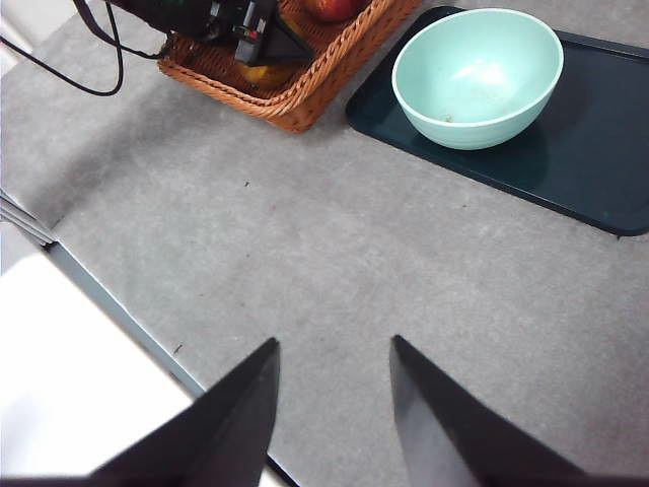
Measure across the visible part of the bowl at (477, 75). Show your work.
Physical size ≈ 11.8 cm
Edges: (405, 114), (557, 38)
Size in the image = sqrt((557 - 405)^2 + (114 - 38)^2) = 170 px
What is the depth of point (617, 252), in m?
0.30
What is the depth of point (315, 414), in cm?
30.8
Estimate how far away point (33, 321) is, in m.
0.42
